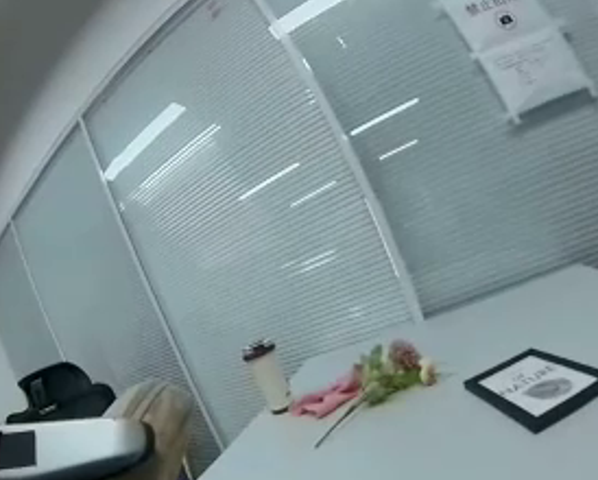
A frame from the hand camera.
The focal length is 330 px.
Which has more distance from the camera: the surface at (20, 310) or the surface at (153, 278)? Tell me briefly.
The surface at (20, 310).

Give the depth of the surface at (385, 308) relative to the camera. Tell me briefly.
1.15 metres.

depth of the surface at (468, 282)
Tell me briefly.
I'd estimate 1.07 metres.

